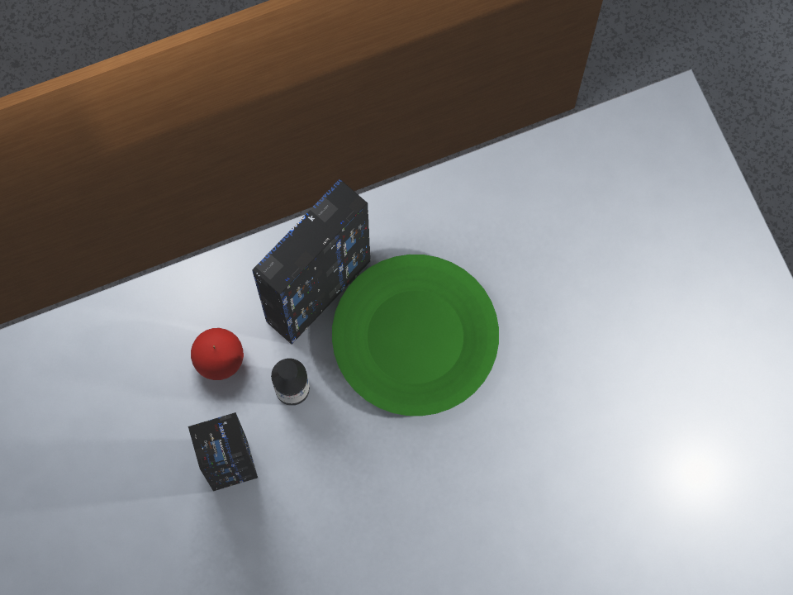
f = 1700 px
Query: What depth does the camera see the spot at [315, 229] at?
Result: 249 centimetres.
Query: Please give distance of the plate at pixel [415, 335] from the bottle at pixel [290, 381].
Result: 24 centimetres.
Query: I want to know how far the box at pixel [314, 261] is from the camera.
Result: 249 centimetres.
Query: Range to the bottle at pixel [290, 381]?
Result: 261 centimetres.
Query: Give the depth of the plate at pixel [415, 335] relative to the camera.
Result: 275 centimetres.
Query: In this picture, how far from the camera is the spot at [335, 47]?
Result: 300 centimetres.
